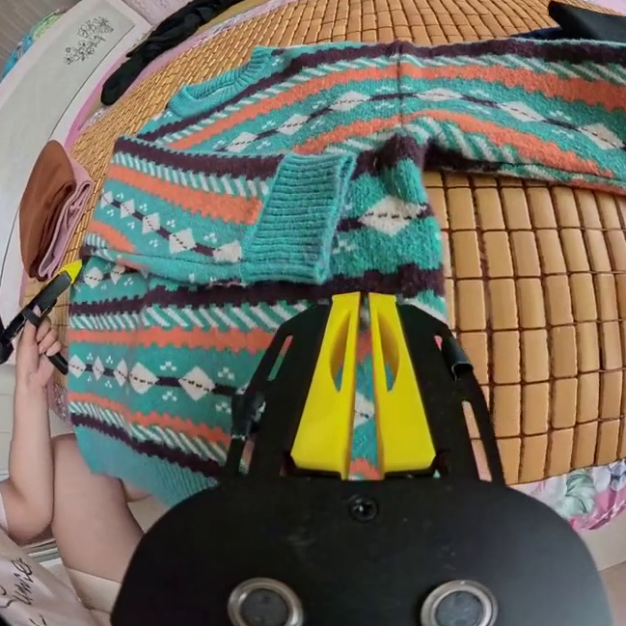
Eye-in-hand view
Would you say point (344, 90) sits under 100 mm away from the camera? no
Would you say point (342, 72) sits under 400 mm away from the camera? yes
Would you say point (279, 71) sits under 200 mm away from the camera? no
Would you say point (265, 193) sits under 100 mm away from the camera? no
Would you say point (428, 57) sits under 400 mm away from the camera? yes
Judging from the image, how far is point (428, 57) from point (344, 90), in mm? 117 mm
